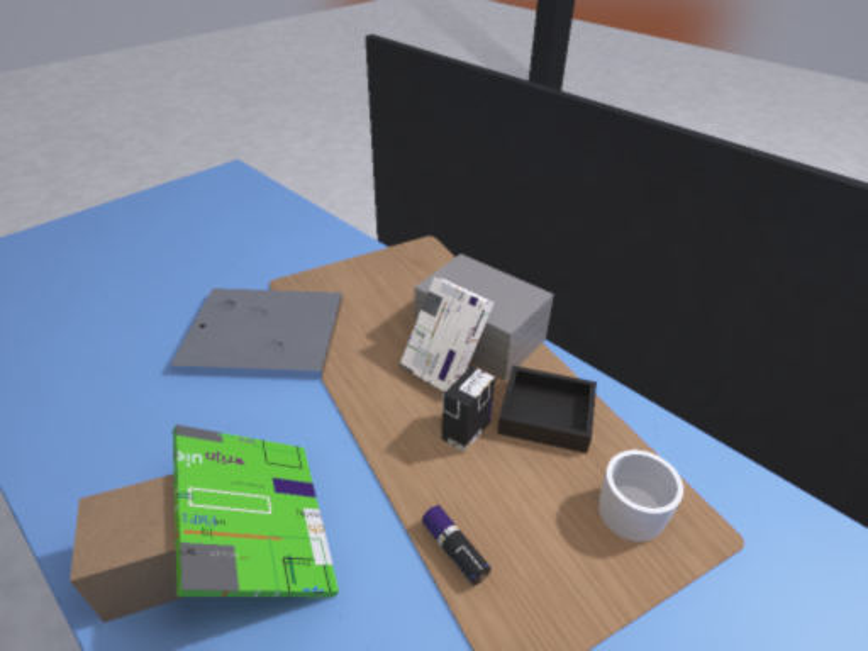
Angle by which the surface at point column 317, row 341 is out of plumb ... 89 deg
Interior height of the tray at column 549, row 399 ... 2 cm
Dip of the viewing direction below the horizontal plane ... 40 deg
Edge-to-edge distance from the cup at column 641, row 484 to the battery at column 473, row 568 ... 12 cm
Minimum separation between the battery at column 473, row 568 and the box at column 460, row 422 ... 7 cm
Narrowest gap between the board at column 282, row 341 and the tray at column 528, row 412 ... 20 cm
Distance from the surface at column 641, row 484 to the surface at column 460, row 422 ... 18 cm
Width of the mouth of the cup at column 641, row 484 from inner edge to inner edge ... 5 cm
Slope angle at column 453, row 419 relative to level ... 90 deg
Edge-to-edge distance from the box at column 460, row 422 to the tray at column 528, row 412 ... 1 cm
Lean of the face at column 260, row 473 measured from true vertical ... 53 deg
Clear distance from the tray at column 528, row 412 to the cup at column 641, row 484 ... 4 cm
